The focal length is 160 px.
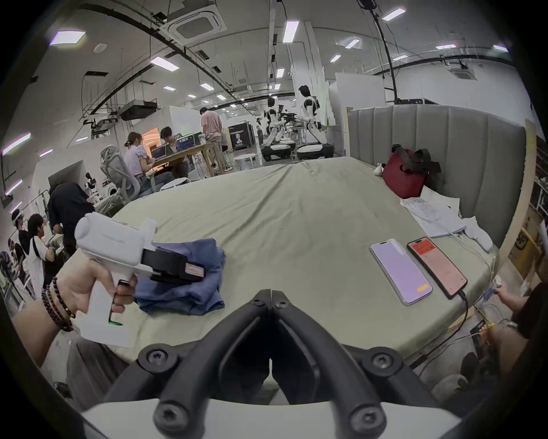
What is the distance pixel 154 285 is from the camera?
255 mm

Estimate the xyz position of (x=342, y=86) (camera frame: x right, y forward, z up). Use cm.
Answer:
(124.0, 213.5, 243.4)

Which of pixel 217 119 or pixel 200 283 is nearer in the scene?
pixel 200 283

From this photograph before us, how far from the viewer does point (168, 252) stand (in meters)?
0.223

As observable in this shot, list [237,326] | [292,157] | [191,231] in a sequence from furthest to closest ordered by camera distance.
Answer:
[292,157], [191,231], [237,326]

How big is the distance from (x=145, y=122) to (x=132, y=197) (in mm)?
6454

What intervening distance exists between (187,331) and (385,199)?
640mm

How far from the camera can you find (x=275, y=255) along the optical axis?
34.6 cm

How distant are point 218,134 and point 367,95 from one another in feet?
10.046

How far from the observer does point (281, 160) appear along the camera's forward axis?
3625 millimetres

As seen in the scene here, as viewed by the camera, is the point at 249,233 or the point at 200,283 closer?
the point at 200,283

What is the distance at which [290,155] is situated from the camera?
3.680 metres

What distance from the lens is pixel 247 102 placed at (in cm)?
619.8

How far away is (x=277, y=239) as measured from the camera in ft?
1.279

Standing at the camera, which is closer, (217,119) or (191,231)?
(191,231)

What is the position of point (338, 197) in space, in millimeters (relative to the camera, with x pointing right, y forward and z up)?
(225, 536, 78)

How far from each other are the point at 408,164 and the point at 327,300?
52.8cm

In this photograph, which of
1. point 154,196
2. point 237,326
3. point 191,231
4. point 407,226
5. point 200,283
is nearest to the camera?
point 237,326

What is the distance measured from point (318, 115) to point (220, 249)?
3400 mm

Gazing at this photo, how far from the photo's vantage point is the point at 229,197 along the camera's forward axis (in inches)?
27.06

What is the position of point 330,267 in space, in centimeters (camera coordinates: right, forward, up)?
(10.8, 29.2, -9.2)

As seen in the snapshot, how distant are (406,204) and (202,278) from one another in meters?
0.603

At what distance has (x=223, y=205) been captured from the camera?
2.033 feet
